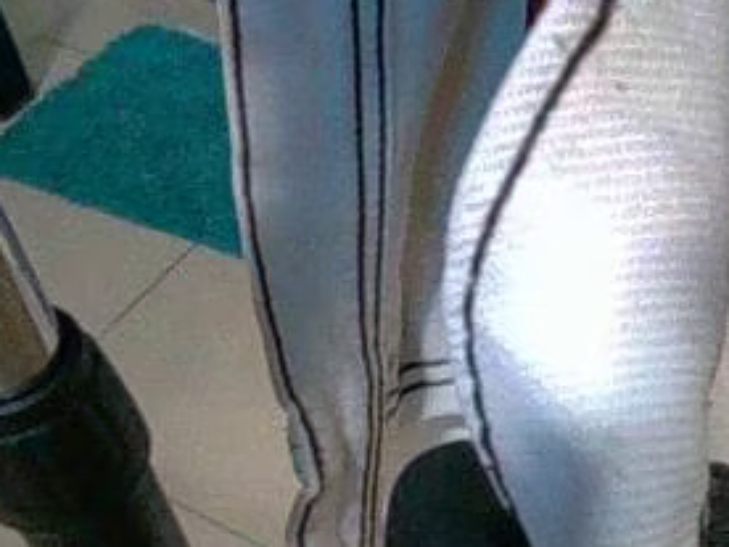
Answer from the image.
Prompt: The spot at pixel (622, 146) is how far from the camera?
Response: 0.060 m.

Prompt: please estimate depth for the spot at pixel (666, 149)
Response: 0.061 m.

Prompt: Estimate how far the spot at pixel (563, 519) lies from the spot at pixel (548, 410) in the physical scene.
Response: 0.006 m.

